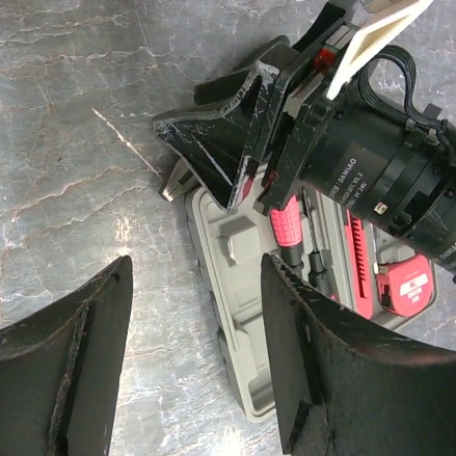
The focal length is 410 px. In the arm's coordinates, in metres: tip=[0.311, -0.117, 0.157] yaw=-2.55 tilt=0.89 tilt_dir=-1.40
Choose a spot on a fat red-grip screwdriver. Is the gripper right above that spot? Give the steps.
Fat red-grip screwdriver: at (286, 221)
Spot straight below the gripper: (100, 229)
Gap right in the image ≈ 0.140 m
Gap up in the image ≈ 0.001 m
Image right, in the arm's axes = (cos(yaw), sin(yaw)) = (cos(-2.55), sin(-2.55)) = (-0.830, -0.558)
Image up, in the arm's axes = (-sin(yaw), cos(yaw)) = (0.558, -0.830)
Move = gap right × image right + gap up × image up = 0.140 × (-0.830, -0.558) + 0.001 × (0.558, -0.830) = (-0.116, -0.079) m
New position = tip + move = (0.311, -0.117) + (-0.116, -0.079) = (0.195, -0.196) m
Length of the move = √((-0.116)² + (-0.079)²) = 0.140 m
Lined up (within 0.02 m)? 0.140 ≥ 0.02, so no
